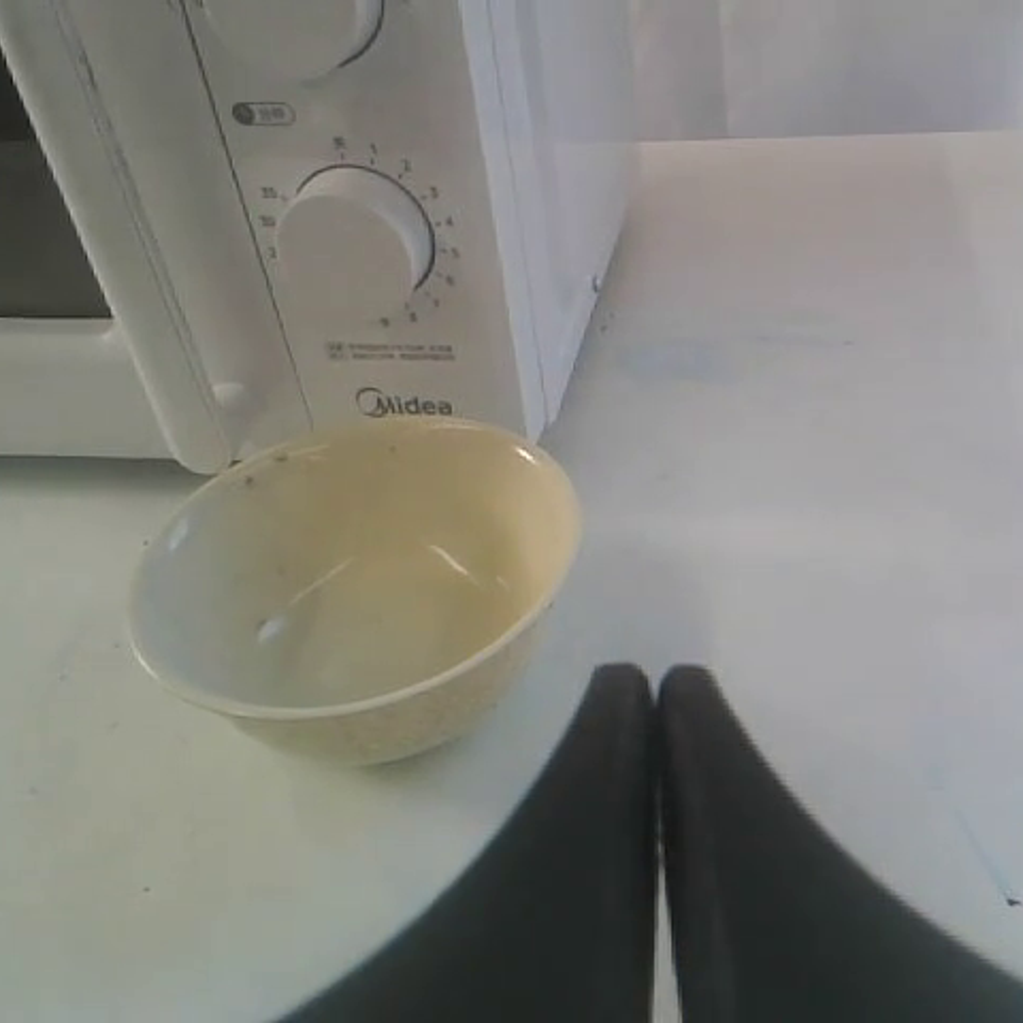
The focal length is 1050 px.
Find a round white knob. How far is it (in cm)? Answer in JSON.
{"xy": [299, 41], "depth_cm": 29.1}
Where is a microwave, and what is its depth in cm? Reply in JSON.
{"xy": [256, 222], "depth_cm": 33.6}
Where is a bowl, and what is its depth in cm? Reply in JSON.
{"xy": [346, 595], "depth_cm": 35.7}
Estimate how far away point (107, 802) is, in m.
0.300
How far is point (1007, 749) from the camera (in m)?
0.301
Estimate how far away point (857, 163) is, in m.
0.685
